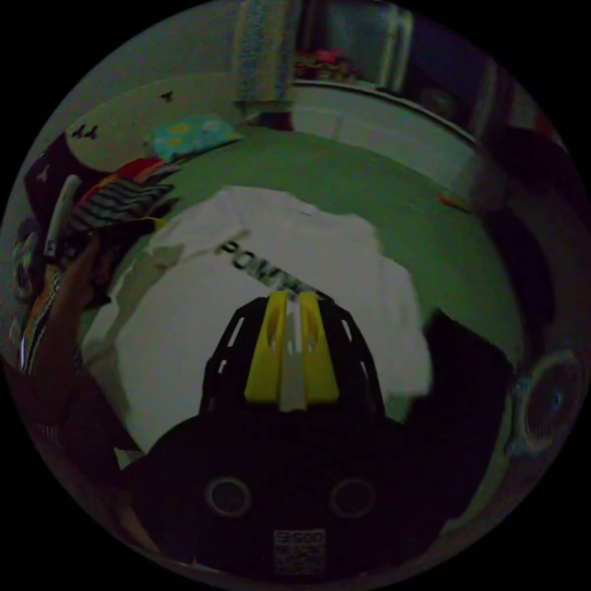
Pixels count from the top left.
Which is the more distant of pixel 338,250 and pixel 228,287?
pixel 338,250
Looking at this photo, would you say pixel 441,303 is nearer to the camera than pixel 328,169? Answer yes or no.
yes
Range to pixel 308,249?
34.6 centimeters
